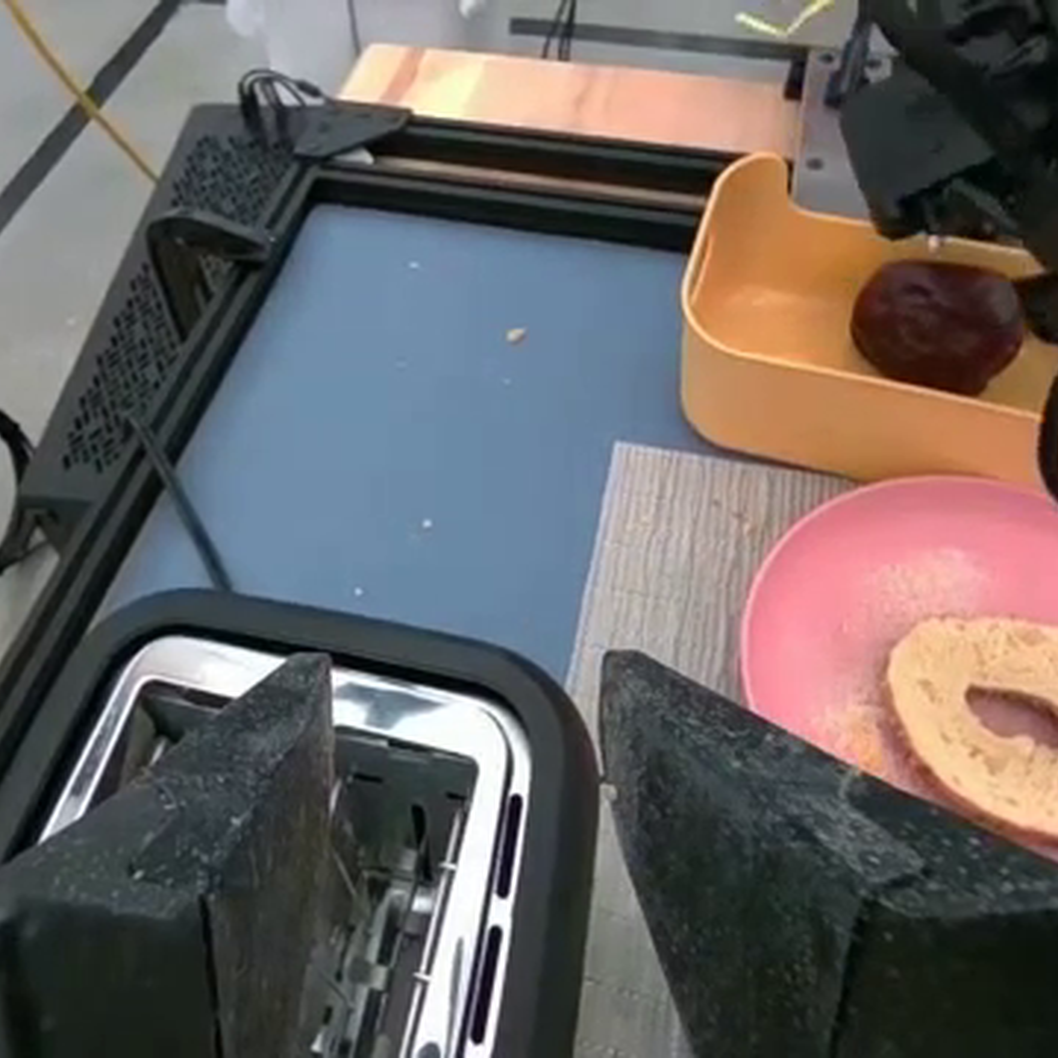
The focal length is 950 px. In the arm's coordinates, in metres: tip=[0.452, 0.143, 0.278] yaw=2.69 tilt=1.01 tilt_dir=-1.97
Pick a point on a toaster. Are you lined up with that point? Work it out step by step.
Toaster: at (553, 856)
Going straight down, the gripper lands at: (489, 932)
Error right in the image ≈ 0.014 m
Error up in the image ≈ 0.015 m
Image right, in the arm's axes = (cos(yaw), sin(yaw)) = (cos(2.69), sin(2.69)) = (-0.900, 0.436)
Image up, in the arm's axes = (-sin(yaw), cos(yaw)) = (-0.436, -0.900)
Move = error right * image right + error up * image up = 0.014 * (-0.900, 0.436) + 0.015 * (-0.436, -0.900) = (-0.019, -0.007) m
Goal = tip + move = (0.452, 0.143) + (-0.019, -0.007) = (0.433, 0.136) m
Length of the move = sqrt((-0.019)^2 + (-0.007)^2) = 0.02025 m
Lined up (within 0.02 m)? 0.02025 >= 0.02, so no
